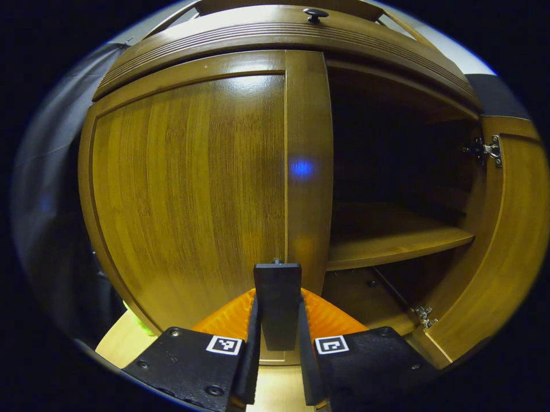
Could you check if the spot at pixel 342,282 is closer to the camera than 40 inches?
Yes.
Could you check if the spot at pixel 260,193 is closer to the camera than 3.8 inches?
No.
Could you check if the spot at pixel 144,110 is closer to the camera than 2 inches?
No.
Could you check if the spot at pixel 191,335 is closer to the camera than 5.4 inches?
Yes.
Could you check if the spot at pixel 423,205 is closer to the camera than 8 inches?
No.
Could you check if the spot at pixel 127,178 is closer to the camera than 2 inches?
No.
